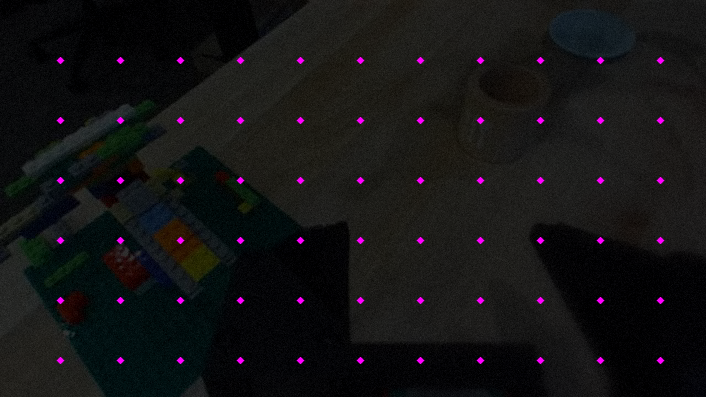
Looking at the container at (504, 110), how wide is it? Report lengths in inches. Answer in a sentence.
To grasp the container at (504, 110), the gripper must open about 2.4 inches.

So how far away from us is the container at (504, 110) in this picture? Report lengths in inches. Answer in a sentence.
The camera sees the container at (504, 110) at a depth of 11.1 inches.

